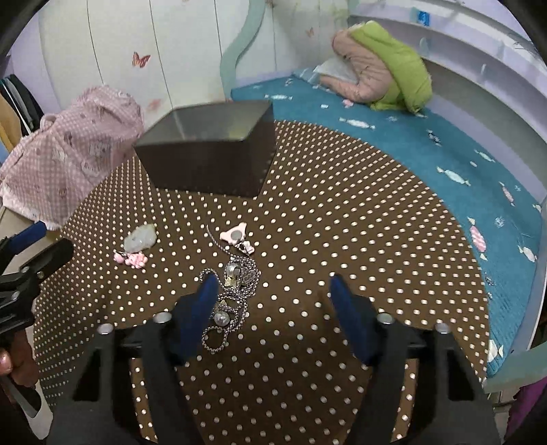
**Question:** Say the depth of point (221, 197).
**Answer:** 8.6 inches.

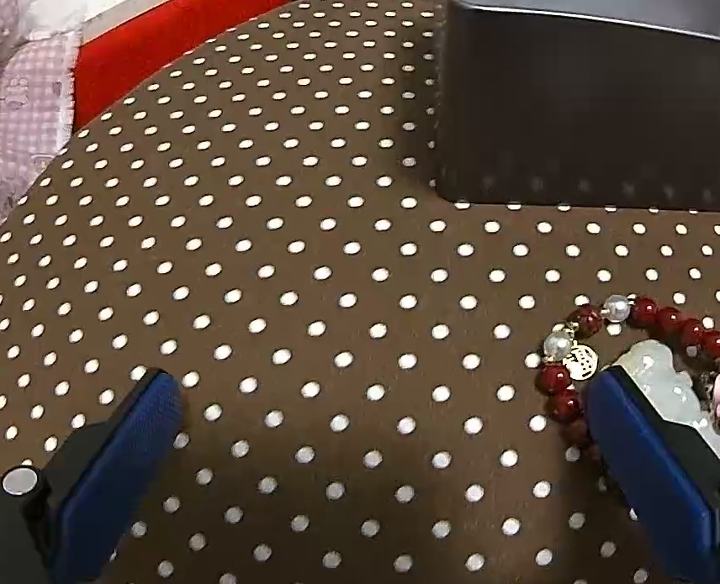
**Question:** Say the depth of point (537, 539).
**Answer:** 4.2 inches.

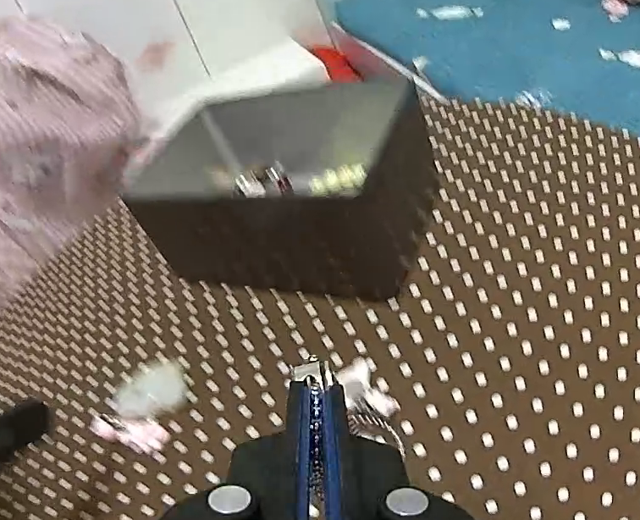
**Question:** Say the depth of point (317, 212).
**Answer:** 8.5 inches.

